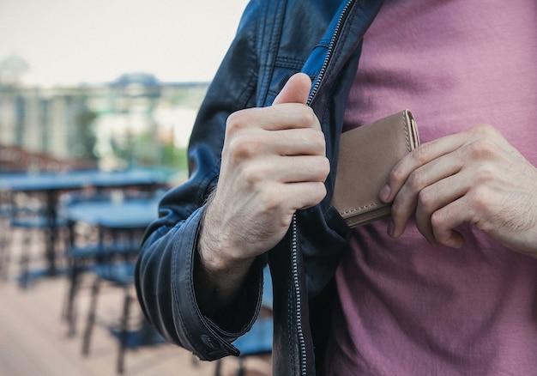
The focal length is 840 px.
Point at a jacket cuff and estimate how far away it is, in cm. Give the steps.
Position in the image: (190, 309)
Endpoints: (183, 225), (229, 354)
Size in pixels = √((229 − 183)² + (354 − 225)²) = 137 px
Actual size ≈ 10.5 cm
Depth = focal length × actual size ÷ size in pixels = 840 × 10.5 ÷ 137 = 64.4 cm
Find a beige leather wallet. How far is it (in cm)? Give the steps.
Position in the image: (371, 166)
Endpoints: (345, 220), (401, 111)
Size in pixels = √((401 − 345)² + (220 − 111)²) = 123 px
Actual size ≈ 9.8 cm
Depth = focal length × actual size ÷ size in pixels = 840 × 9.8 ÷ 123 = 66.9 cm
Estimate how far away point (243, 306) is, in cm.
67.0
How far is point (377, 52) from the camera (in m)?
0.72
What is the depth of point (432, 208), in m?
0.62
